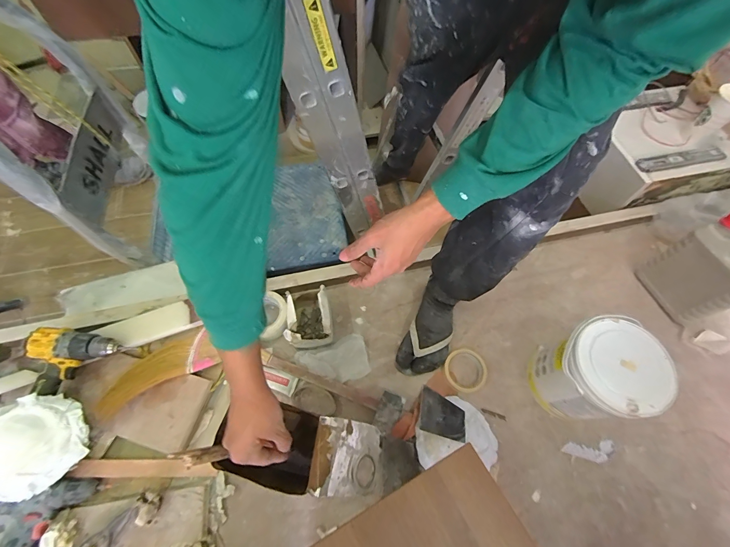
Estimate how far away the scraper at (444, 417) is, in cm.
70.7
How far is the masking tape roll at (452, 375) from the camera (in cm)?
75.7
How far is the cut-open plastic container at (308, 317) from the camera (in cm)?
78.1
